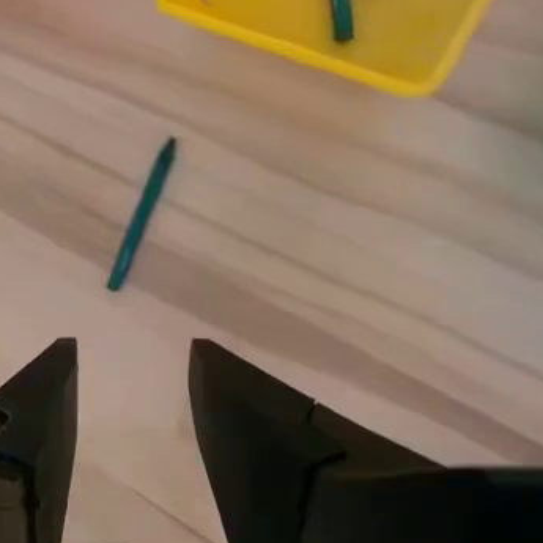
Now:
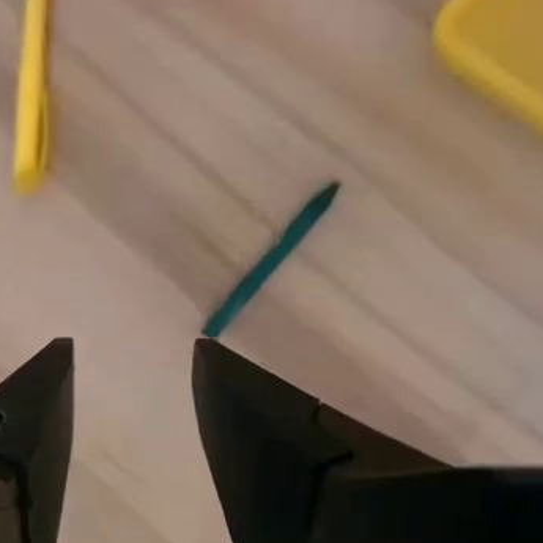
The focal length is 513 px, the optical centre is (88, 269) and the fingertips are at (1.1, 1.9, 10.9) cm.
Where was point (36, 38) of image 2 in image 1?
out of view
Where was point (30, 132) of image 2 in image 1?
out of view
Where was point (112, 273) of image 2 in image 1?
[29, 257]
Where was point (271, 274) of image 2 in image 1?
[146, 224]
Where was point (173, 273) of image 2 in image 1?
[74, 244]
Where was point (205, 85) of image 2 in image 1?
[58, 92]
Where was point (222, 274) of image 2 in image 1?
[110, 234]
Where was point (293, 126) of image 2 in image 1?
[130, 104]
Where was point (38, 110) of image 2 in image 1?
out of view
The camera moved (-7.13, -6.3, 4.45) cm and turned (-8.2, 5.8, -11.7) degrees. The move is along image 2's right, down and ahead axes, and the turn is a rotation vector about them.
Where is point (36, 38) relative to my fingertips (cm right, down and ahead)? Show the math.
In image 1: out of view, so can't triangulate
Depth by eye ≈ 23.6 cm
Right of the camera = (x - centre x) · depth / focal length = (36 - 88) · 23.6 / 513 = -2.4 cm
Down from the camera = (y - centre y) · depth / focal length = (38 - 269) · 23.6 / 513 = -10.6 cm
Offset = (right, down, depth) - fingertips = (-2.4, -10.6, 23.6) - (1.1, 1.9, 10.9) = (-3.5, -12.5, 12.7) cm
Is that point where the fingertips would close? no
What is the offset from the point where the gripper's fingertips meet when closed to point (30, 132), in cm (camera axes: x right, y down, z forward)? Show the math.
In image 1: out of view, so can't triangulate
Depth by eye ≈ 24.3 cm
Right of the camera = (x - centre x) · depth / focal length = (30 - 88) · 24.3 / 513 = -2.7 cm
Down from the camera = (y - centre y) · depth / focal length = (132 - 269) · 24.3 / 513 = -6.5 cm
Offset = (right, down, depth) - fingertips = (-2.7, -6.5, 24.3) - (1.1, 1.9, 10.9) = (-3.8, -8.4, 13.4) cm
Is that point where the fingertips would close? no
